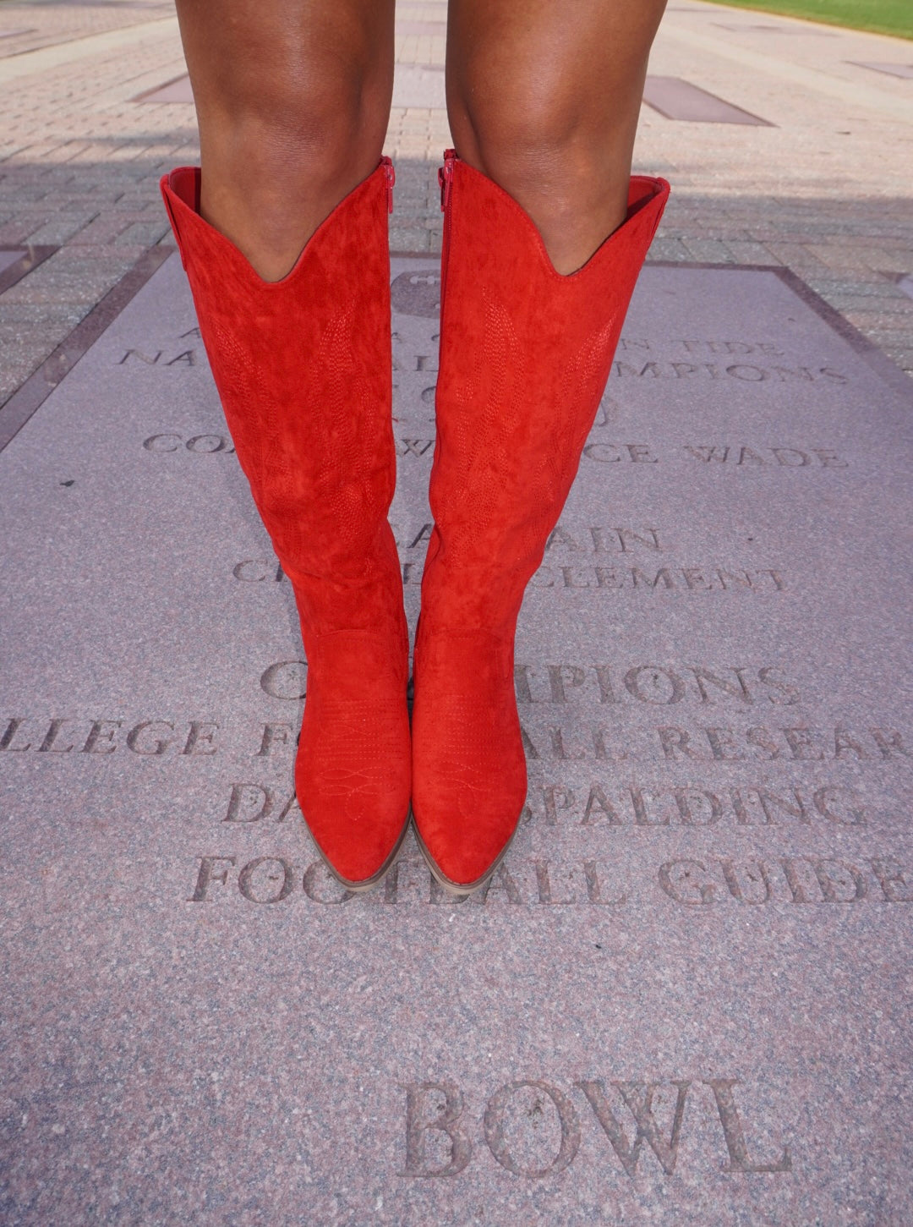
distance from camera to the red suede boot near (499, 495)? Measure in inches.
It's about 32.5 inches away.

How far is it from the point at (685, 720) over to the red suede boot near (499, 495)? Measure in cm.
~26.2 centimetres

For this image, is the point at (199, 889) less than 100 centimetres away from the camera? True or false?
True.

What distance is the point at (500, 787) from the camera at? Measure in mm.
That's 889 millimetres.

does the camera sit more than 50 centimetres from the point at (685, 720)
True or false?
True.

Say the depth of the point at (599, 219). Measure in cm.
It's about 75.9 centimetres away.

